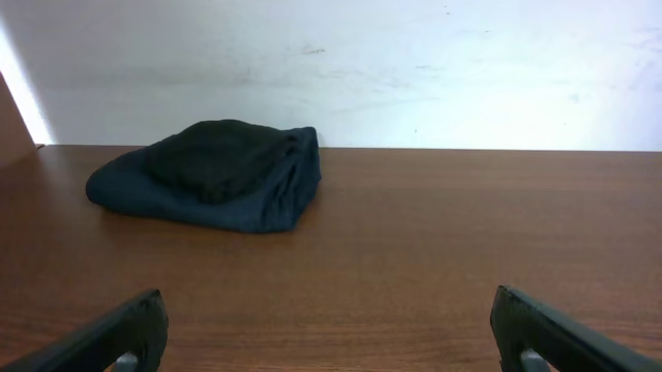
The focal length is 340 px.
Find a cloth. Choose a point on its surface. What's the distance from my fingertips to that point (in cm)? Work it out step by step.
Where the fingertips would meet: at (329, 305), depth ≈ 9.5 cm
Cloth: at (214, 160), depth ≈ 43.7 cm
Ahead = object depth − fingertip depth = 43.7 − 9.5 = 34.2 cm
Right of the fingertips ≈ -15.3 cm
Down from the fingertips ≈ -6.8 cm
Total distance = √(ahead² + right² + down²) = √(34.2² + (-15.3)² + (-6.8)²) = 38.1 cm
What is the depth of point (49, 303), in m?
0.310
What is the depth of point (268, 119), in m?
0.609
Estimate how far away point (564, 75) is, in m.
0.555
